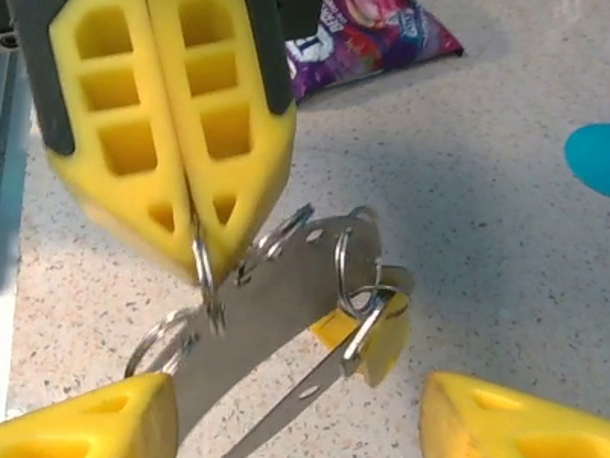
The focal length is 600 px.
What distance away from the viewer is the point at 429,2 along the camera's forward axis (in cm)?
55.2

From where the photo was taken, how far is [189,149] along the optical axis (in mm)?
117

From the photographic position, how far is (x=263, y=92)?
0.392 ft

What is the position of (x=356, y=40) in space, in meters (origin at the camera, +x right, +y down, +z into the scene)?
(0.041, -0.151, 0.468)

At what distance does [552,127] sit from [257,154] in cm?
38.9

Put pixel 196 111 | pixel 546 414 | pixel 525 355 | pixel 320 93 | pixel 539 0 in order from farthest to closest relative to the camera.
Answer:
pixel 539 0, pixel 320 93, pixel 525 355, pixel 196 111, pixel 546 414

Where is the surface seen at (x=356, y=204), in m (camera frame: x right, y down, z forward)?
(0.035, -0.017, 0.403)

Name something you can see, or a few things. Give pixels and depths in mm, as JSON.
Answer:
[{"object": "glossy purple-and-pink foil snack packet", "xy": [371, 25], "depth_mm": 478}]

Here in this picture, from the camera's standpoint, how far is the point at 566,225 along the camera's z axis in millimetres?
393

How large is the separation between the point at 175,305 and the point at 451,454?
29.1 cm

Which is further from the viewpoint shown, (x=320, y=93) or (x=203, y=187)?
(x=320, y=93)

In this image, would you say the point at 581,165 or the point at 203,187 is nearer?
the point at 203,187

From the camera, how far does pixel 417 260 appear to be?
0.376 m

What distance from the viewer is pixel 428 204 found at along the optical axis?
15.86 inches

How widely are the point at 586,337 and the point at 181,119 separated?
0.305 m

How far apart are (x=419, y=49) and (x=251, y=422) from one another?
32.0 centimetres

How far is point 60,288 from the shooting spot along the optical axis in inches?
14.17

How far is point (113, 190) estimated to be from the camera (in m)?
0.114
